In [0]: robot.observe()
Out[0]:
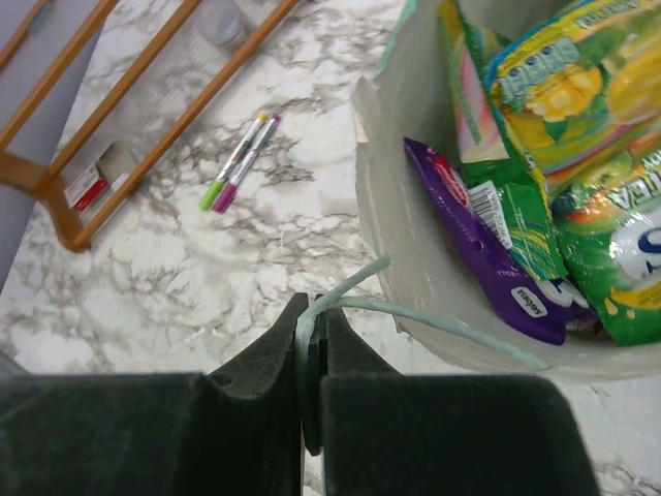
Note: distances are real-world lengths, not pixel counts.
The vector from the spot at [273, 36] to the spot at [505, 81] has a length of 419 millimeters.
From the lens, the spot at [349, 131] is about 448 millimeters away.
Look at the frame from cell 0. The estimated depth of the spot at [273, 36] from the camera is 533 millimeters.
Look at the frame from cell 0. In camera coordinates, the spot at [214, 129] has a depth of 544 millimeters.
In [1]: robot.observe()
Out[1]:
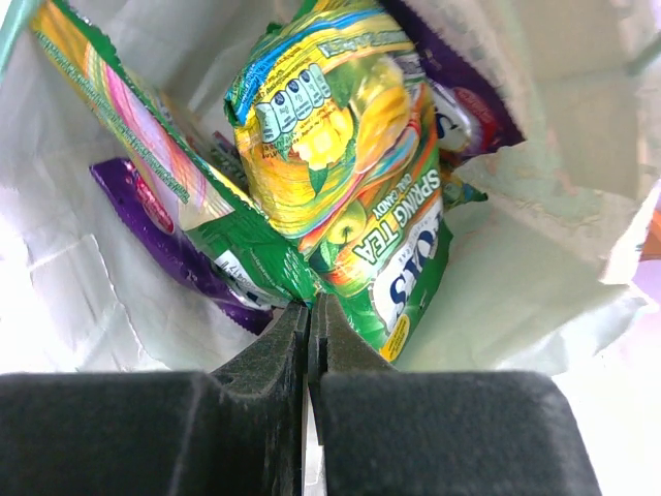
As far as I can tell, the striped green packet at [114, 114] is 123 millimeters from the camera.
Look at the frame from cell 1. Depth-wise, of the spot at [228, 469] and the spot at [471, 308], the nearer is the spot at [228, 469].
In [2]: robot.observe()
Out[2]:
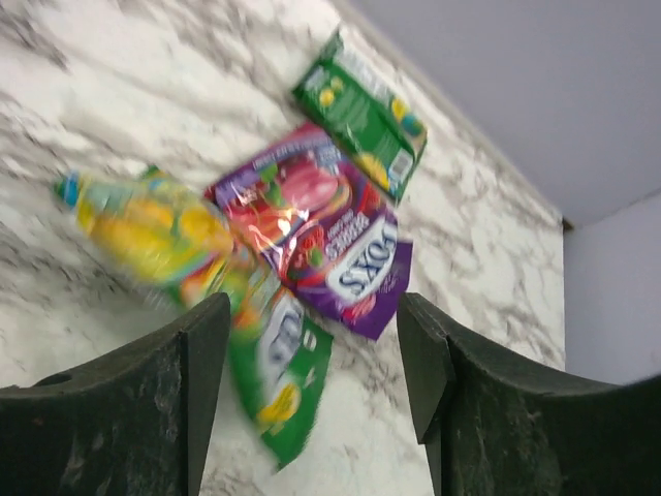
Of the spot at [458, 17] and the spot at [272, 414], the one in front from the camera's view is the spot at [272, 414].
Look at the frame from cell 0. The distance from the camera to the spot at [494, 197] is 210 millimeters.
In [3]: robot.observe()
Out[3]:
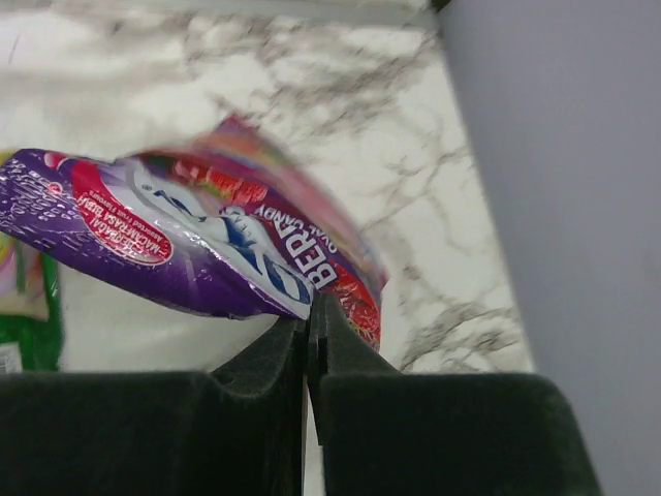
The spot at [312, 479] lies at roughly 72 millimeters from the camera.
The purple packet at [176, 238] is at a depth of 106 millimeters.
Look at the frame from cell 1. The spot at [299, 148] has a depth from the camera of 144 millimeters.
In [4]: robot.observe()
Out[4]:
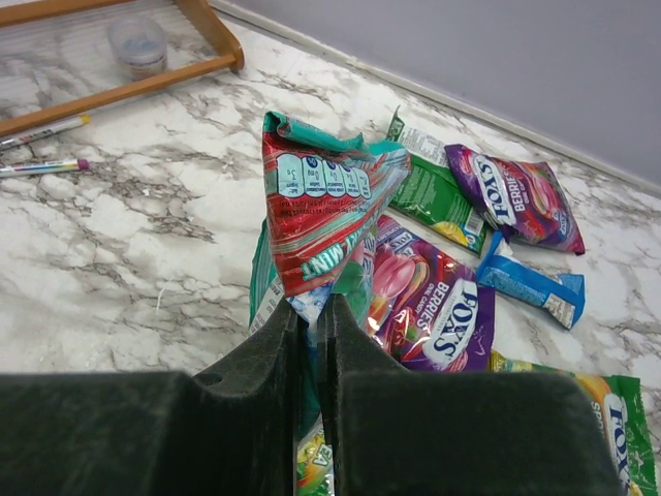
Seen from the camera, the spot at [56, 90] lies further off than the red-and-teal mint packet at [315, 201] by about 338 millimeters.
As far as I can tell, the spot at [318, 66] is 562 millimeters from the camera.
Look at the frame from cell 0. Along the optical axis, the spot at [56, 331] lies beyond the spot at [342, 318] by 487 millimeters.
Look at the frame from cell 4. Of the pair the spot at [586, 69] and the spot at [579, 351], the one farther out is the spot at [586, 69].
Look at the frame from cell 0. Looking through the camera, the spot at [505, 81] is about 202 millimeters away.
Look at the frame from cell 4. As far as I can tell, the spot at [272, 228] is 116 millimeters from the camera.
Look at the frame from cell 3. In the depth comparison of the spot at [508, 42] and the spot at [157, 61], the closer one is the spot at [157, 61].
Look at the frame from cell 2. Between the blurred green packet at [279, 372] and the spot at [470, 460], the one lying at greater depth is the blurred green packet at [279, 372].
